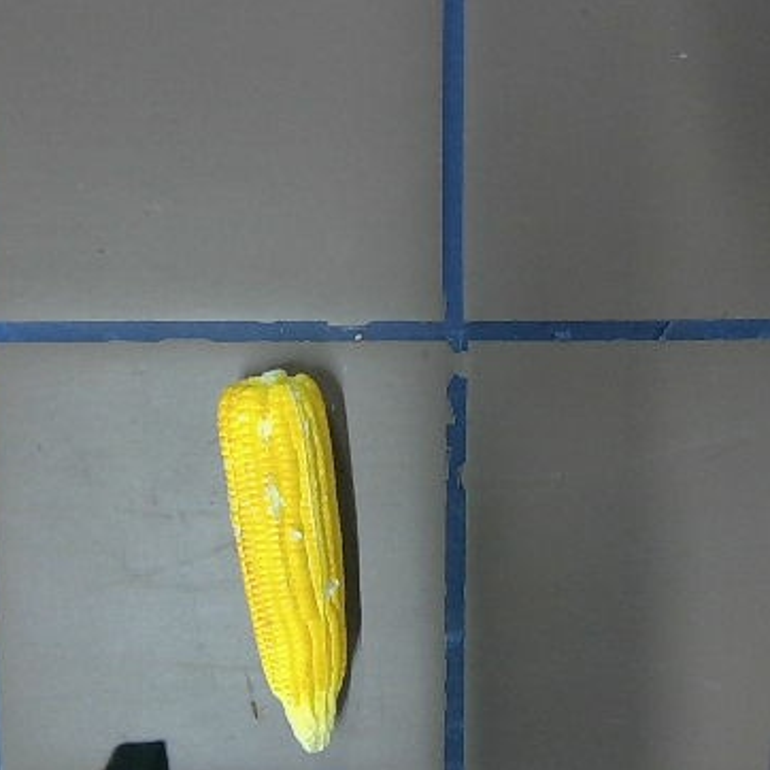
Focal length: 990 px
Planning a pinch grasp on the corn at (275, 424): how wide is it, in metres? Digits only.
0.047
